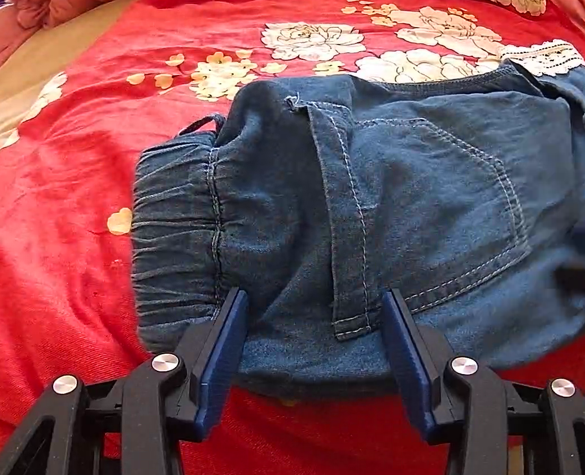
Q1. Between the surface at (178, 310) and the surface at (403, 80), which is at greater depth?
A1. The surface at (403, 80).

Q2. Estimate the distance between the camera and the surface at (359, 31). (in centimetres)
A2. About 34.1 centimeters.

Q3. Which has more distance from the camera: the surface at (429, 236) or the surface at (453, 410)?
A3. The surface at (429, 236).

